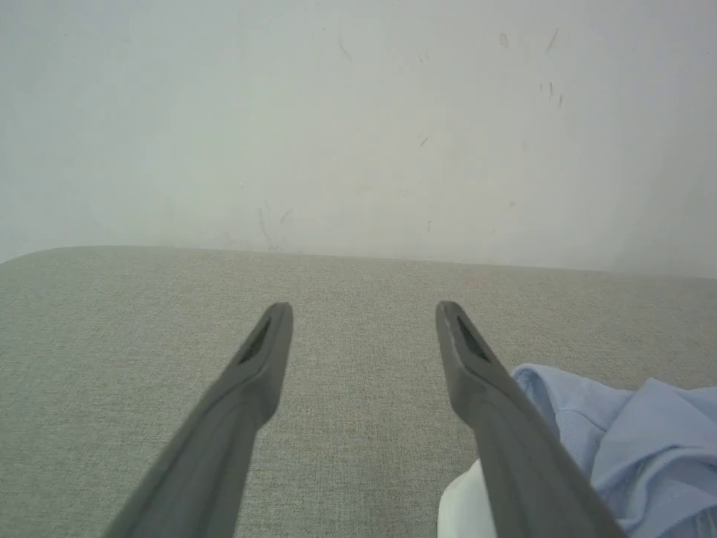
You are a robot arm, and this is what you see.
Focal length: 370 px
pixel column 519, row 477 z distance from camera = 6 cm
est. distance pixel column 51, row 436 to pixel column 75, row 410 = 2 cm
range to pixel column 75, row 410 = 24 cm
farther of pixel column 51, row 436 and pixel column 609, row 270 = pixel column 609, row 270
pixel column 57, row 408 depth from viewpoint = 24 cm
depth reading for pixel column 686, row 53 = 46 cm
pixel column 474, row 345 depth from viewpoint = 9 cm
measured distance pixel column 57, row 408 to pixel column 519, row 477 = 29 cm
